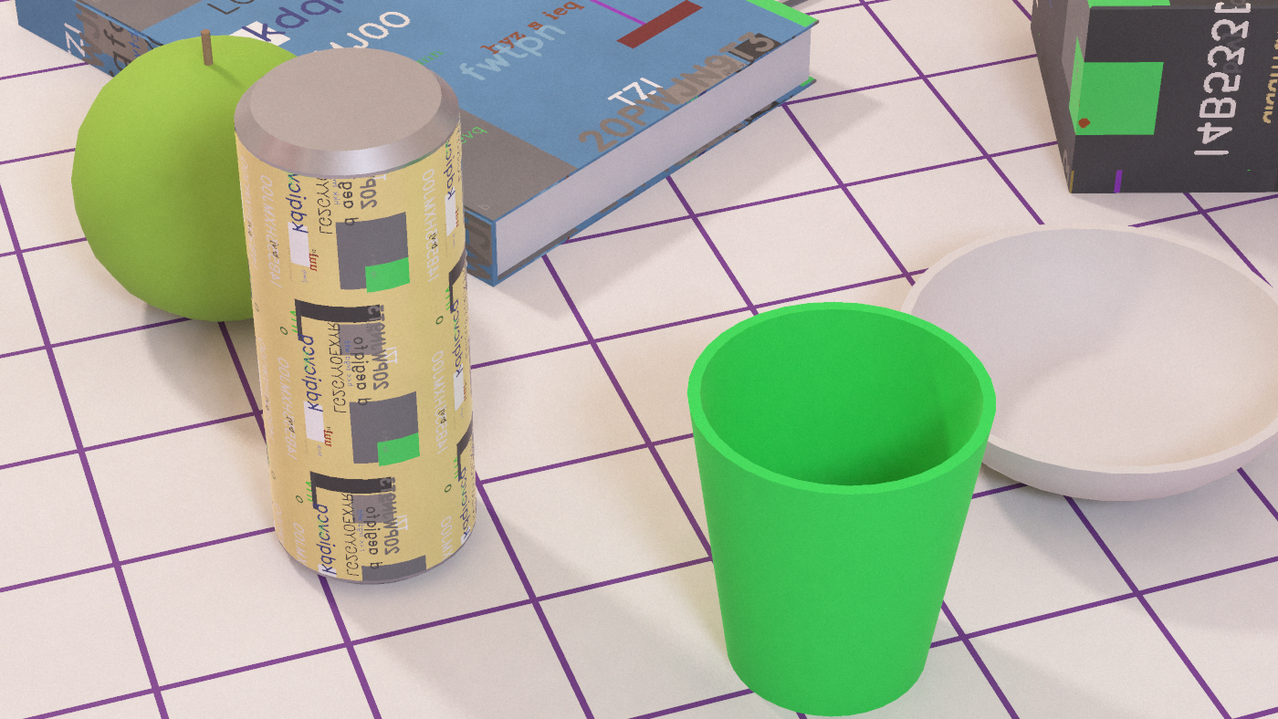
Q1. Length of the straight line joining the can near (361, 310) and the cup near (832, 552)?
A1. Around 12.5 centimeters

Q2. How far from the camera would you say the surface at (4, 461) is?
A2. Around 77.7 centimeters

Q3. camera to the surface at (753, 77) distance pls
A3. Around 90.3 centimeters

Q4. Give me the depth of the cup near (832, 552).
A4. Around 65.8 centimeters

Q5. what is distance of the bowl near (1112, 356) to the camera
A5. Around 80.9 centimeters

Q6. depth of the can near (361, 310)
A6. Around 67.9 centimeters

